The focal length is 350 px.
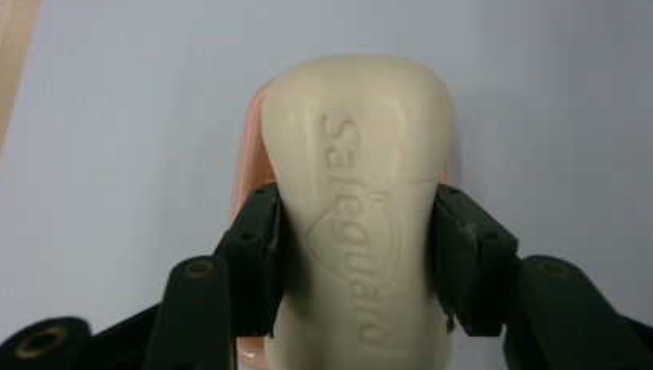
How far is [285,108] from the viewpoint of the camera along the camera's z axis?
8.1 cm

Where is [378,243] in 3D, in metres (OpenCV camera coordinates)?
(0.012, 0.014, 0.080)

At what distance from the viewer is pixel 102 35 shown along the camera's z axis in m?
0.239

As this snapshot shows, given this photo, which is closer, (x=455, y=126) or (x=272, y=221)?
(x=272, y=221)

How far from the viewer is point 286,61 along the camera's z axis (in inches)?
7.71

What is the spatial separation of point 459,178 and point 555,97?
0.056m

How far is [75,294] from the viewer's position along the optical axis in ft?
0.658

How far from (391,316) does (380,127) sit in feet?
0.145

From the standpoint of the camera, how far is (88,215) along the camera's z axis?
0.689ft

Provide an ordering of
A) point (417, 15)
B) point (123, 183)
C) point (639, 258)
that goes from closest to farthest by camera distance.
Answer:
point (639, 258)
point (417, 15)
point (123, 183)

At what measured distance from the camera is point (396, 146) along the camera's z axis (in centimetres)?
7.8

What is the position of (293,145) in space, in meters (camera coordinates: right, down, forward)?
(-0.008, -0.009, 0.081)

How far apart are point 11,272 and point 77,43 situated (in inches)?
6.30

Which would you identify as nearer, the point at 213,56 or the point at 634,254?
the point at 634,254

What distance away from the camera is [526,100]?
15.9 cm

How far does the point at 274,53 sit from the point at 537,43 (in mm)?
136

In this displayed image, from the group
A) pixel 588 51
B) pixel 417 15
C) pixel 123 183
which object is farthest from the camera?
pixel 123 183

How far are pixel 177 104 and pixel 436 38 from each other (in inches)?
6.04

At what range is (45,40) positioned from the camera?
254mm

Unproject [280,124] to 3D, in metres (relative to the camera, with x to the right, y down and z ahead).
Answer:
(-0.011, -0.014, 0.082)

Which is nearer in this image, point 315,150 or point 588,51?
point 315,150

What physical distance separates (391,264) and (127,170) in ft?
0.622

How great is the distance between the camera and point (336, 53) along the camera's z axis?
0.619 feet
